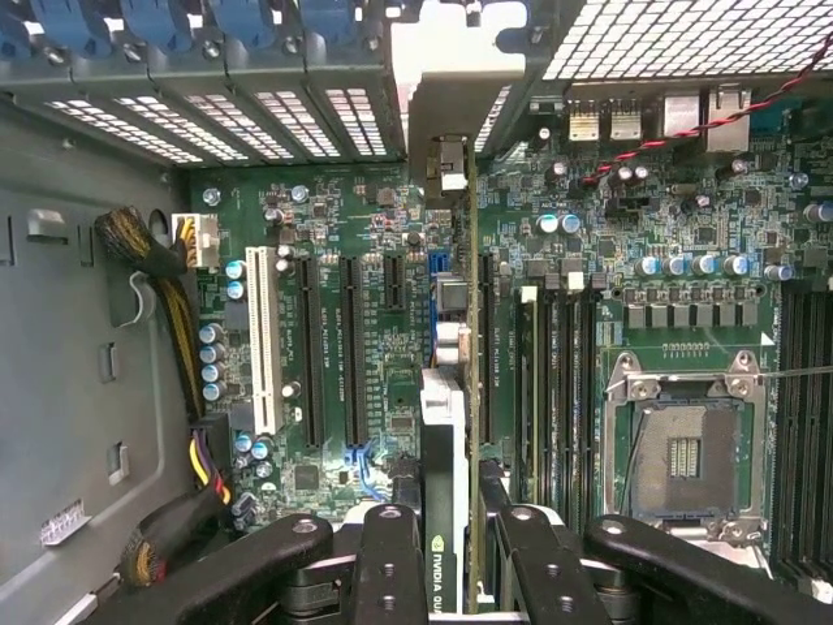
[INFO] true width of the empty CPU socket: 7.8 centimetres
[INFO] point-to-point distance the green motherboard at column 337, row 233–the empty CPU socket at column 680, row 449: 19.4 centimetres
